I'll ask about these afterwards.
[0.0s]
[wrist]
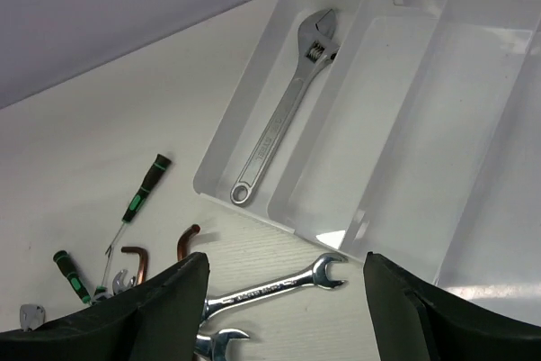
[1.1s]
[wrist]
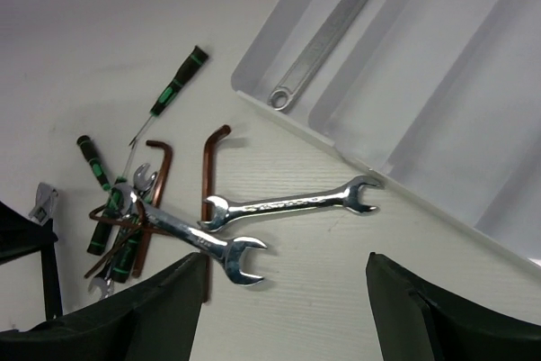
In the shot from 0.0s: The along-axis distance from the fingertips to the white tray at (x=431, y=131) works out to 19 centimetres.
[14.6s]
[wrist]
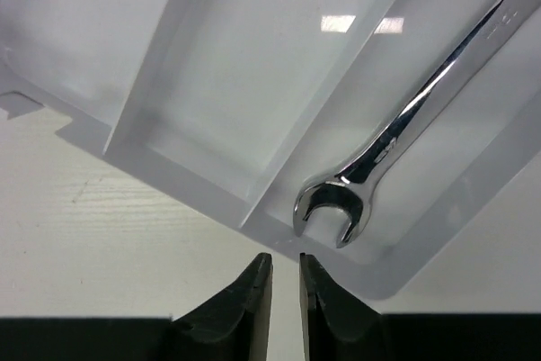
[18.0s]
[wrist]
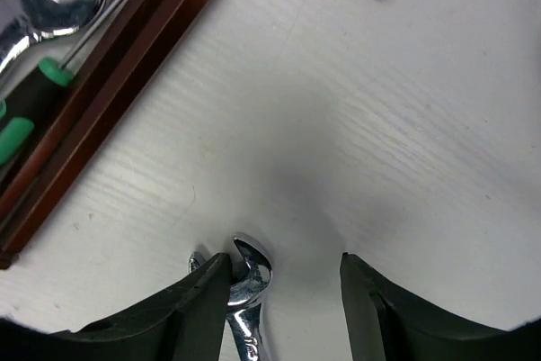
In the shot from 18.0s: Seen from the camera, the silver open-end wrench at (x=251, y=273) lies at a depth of 15 centimetres.
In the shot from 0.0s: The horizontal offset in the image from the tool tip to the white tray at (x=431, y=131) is 14 centimetres right.
